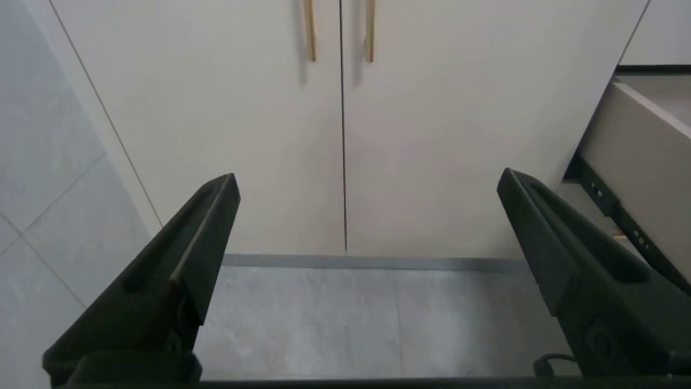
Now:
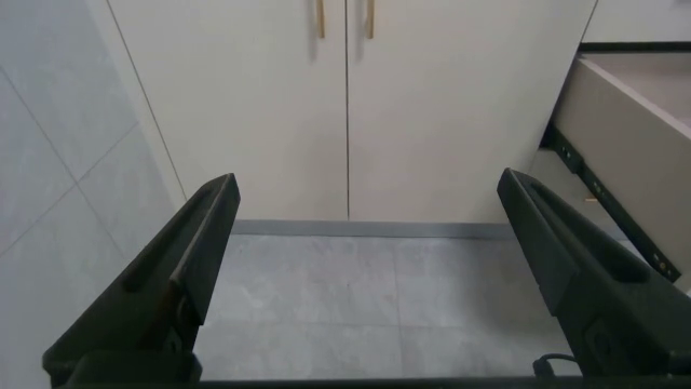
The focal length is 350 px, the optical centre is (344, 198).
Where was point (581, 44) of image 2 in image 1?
[618, 66]
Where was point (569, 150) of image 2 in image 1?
[600, 188]
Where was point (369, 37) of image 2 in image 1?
[369, 59]
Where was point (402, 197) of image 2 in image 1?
[405, 231]
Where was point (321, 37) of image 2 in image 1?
[311, 60]
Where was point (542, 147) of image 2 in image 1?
[567, 179]
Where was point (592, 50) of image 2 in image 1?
[630, 71]
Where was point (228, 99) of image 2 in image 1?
[206, 128]
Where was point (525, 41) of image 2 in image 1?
[552, 63]
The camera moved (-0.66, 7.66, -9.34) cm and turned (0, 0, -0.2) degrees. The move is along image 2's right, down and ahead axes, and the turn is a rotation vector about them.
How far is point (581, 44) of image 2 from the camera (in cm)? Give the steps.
Same point in image 1: (618, 66)
Lens distortion: small
Without the rotation = (618, 66) rotated by (0, 0, 0.2) degrees = (618, 67)
Parallax in x = 618 - 581 = 37 px
Pixels from centre = 618 - 344 = 274 px
Depth = (focal length * move right - pixels from centre * move ahead) / parallax = (350 * (-0.66) - 274 * (-9.34)) / 37 = (-231 - (-2559.16)) / 37 = 2328.16 / 37 = 62.9 cm
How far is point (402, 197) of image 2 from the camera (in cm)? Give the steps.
Same point in image 1: (405, 231)
Lens distortion: small
Without the rotation = (405, 231) rotated by (0, 0, 0.2) degrees = (405, 231)
Parallax in y = 231 - 197 = 34 px
Pixels from centre = 231 - 198 = 33 px
Depth = (focal length * move down - pixels from centre * move ahead) / parallax = (350 * 7.66 - 33 * (-9.34)) / 34 = (2681 - (-308.22)) / 34 = 2989.22 / 34 = 87.9 cm
